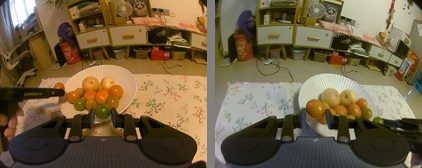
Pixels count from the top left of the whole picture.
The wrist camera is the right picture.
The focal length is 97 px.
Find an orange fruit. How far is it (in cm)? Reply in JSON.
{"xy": [315, 108], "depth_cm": 14.6}
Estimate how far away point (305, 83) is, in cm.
24.5
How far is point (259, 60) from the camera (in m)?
0.93
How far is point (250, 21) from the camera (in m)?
0.62
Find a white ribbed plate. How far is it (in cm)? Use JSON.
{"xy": [318, 82], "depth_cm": 27.3}
